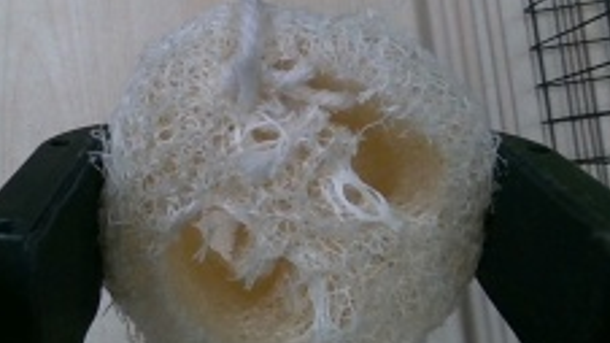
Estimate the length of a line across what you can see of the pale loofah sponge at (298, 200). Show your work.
True size: about 5.0 cm
Endpoints: (107, 166), (481, 233)
Apparent size = sqrt((481 - 107)^2 + (233 - 166)^2) = 380 px
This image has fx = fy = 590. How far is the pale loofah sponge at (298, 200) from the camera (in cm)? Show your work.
Depth = focal length * true size / apparent size = 590 * 5.0 / 380 = 7.8 cm
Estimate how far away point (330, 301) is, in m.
0.075
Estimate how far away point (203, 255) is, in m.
0.075
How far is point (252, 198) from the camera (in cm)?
7.3
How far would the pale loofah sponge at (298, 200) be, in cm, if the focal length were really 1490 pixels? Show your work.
Depth = focal length * true size / apparent size = 1490 * 5.0 / 380 = 19.6 cm
